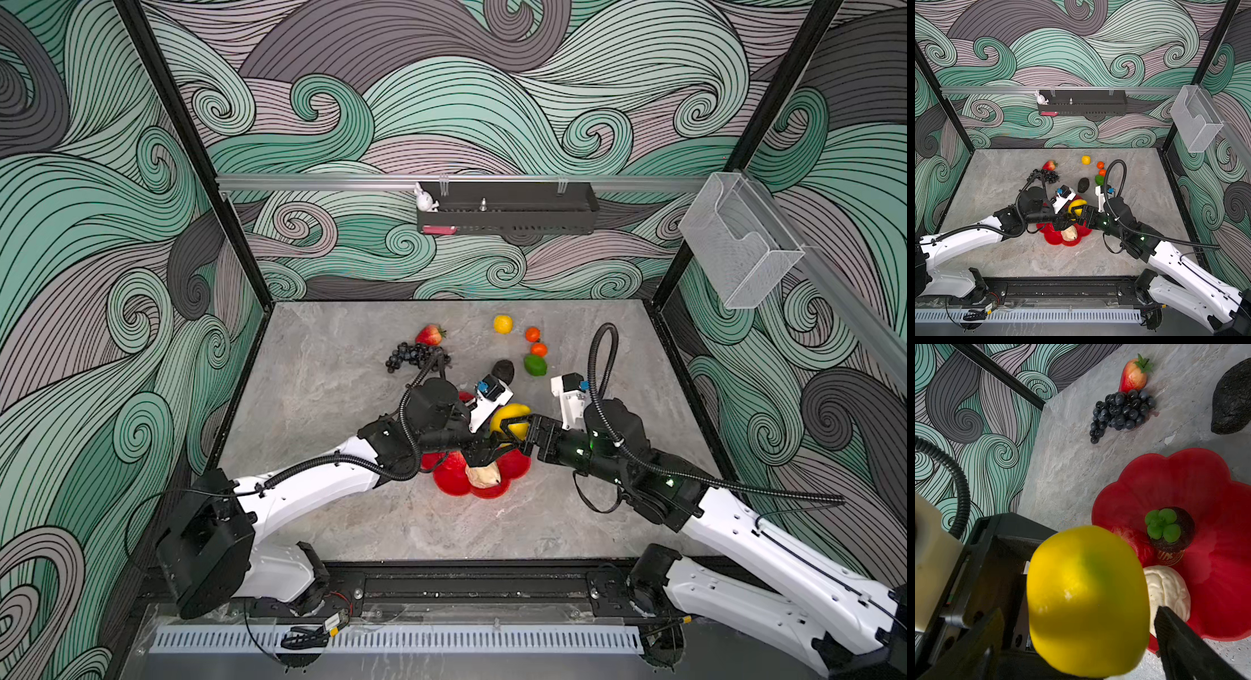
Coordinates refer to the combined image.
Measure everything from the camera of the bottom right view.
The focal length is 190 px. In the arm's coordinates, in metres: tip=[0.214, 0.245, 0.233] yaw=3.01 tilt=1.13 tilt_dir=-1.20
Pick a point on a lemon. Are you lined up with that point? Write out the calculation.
Lemon: at (1087, 582)
Going straight down, the gripper lands at: (1199, 610)
Error right in the image ≈ 0.026 m, after correcting for the viewing angle (in raw pixels, the point is left of the landing spot)
Error up in the image ≈ 0.011 m
Image right, in the arm's axes = (cos(yaw), sin(yaw)) = (cos(3.01), sin(3.01)) = (-0.991, 0.131)
Image up, in the arm's axes = (-sin(yaw), cos(yaw)) = (-0.131, -0.991)
Move = error right × image right + error up × image up = 0.026 × (-0.991, 0.131) + 0.011 × (-0.131, -0.991) = (-0.027, -0.007) m
New position = tip + move = (0.214, 0.245) + (-0.027, -0.007) = (0.187, 0.238) m
Length of the move = √((-0.027)² + (-0.007)²) = 0.028 m
Lined up (within 0.02 m)? 0.028 ≥ 0.02, so no
